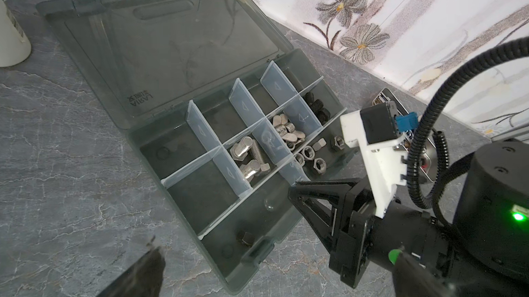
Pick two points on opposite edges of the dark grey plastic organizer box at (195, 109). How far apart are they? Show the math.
Actual span ≈ 29.6 cm
Opposite edges: (135, 150), (291, 45)
Span in pixels = sqrt((291 - 135)^2 + (150 - 45)^2) = 188 px
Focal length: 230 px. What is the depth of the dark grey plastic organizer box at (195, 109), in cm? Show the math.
Depth = focal length * actual span / span in pixels = 230 * 29.6 / 188 = 36.2 cm
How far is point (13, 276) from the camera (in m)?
0.207
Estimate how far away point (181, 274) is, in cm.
25.9
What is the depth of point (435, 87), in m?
0.625
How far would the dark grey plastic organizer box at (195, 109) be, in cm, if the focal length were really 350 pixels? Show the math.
Depth = focal length * actual span / span in pixels = 350 * 29.6 / 188 = 55.1 cm
